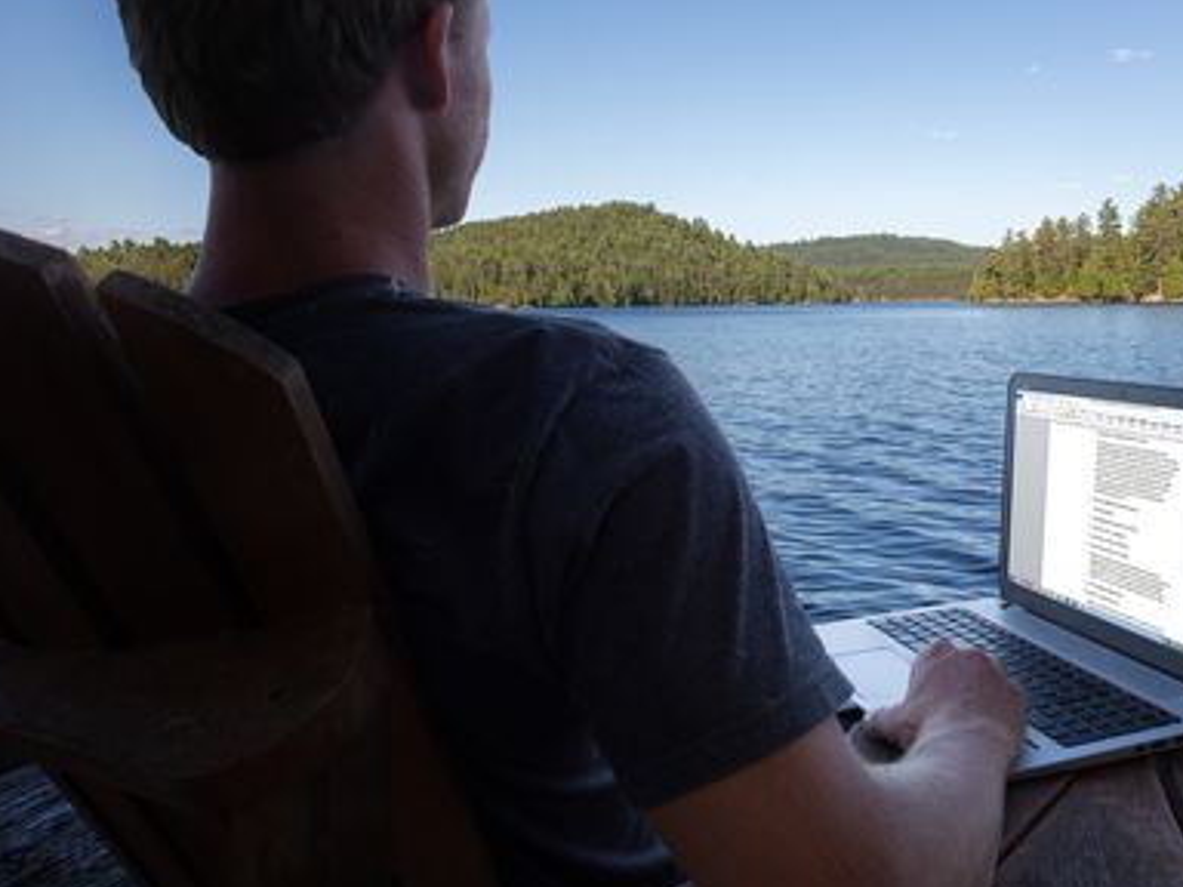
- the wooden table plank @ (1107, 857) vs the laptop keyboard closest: The wooden table plank.
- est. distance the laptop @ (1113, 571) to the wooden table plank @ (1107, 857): 39 cm.
